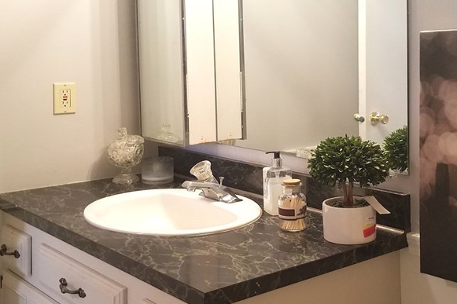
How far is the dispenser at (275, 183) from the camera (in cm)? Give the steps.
Edges: (281, 158), (263, 209)
Real span: about 15.9 cm
Apparent span = sqrt((281 - 263)^2 + (209 - 158)^2) = 54 px
Focal length: about 610 px
Distance from the camera = focal length * real span / apparent span = 610 * 15.9 / 54 = 179.6 cm
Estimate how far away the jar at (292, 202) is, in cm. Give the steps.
Edges: (292, 178), (292, 232)
Real span: about 14.4 cm
Apparent span = 232 - 178 = 54 px
Distance from the camera = focal length * real span / apparent span = 610 * 14.4 / 54 = 162.7 cm
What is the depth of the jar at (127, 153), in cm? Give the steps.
Edges: (125, 127), (116, 183)
Real span: about 21.0 cm
Apparent span = sqrt((125 - 116)^2 + (183 - 127)^2) = 57 px
Distance from the camera = focal length * real span / apparent span = 610 * 21.0 / 57 = 224.7 cm
